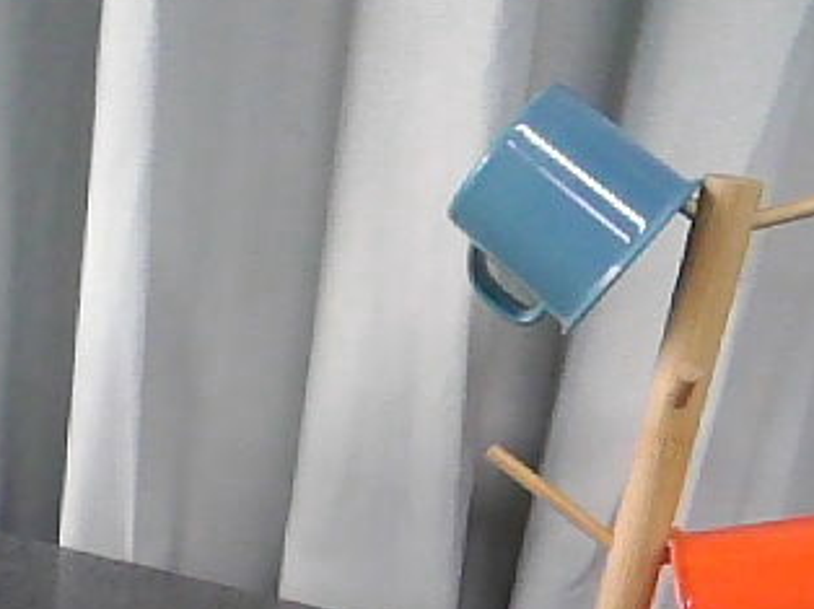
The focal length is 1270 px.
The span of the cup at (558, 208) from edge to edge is 3.4 in.
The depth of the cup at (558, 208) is 18.6 in.
